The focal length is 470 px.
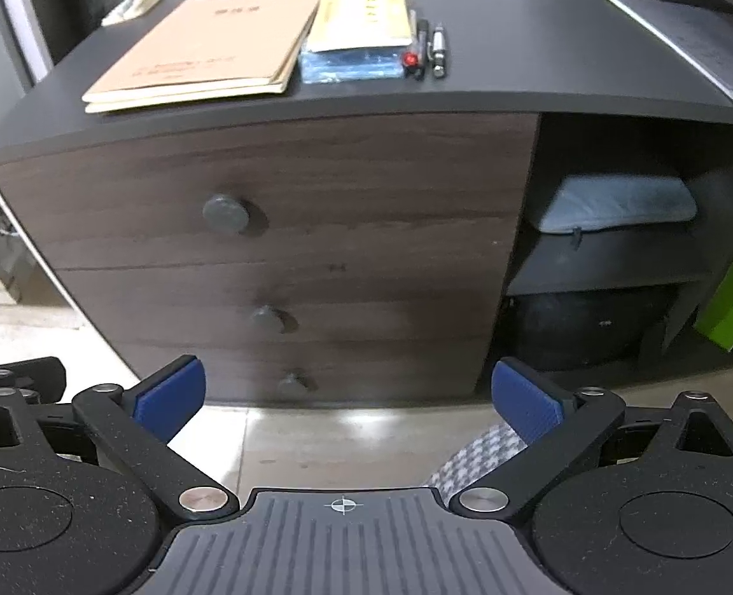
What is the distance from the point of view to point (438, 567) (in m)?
0.049

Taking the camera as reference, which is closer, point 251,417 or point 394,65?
point 394,65

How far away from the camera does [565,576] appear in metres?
0.046

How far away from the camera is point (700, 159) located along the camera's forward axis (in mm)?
522

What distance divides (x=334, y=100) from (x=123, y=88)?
18.9 centimetres

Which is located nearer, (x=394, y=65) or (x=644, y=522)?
(x=644, y=522)

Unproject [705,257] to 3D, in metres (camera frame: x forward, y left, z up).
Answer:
(0.545, -0.476, 0.047)

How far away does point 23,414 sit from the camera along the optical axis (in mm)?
72

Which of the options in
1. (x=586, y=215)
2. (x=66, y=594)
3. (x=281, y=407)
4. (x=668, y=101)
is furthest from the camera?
(x=281, y=407)

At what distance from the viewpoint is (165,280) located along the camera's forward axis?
0.533 m

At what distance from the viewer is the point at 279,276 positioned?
519mm

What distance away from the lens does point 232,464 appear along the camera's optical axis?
0.782 meters

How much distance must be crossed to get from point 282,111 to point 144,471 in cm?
33.6

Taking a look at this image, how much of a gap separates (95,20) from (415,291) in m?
0.676

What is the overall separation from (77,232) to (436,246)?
1.318ft

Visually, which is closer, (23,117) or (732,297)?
(23,117)

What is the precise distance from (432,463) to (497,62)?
2.034ft

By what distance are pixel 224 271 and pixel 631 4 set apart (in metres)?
0.618

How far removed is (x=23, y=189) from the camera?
421mm

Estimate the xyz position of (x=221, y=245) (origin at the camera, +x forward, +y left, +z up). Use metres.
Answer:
(0.482, 0.151, 0.053)

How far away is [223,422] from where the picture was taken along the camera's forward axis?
0.831 meters

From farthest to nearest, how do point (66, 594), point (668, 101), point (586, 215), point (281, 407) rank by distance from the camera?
point (281, 407) → point (586, 215) → point (668, 101) → point (66, 594)

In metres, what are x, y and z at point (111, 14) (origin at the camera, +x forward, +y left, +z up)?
(0.574, 0.400, 0.440)
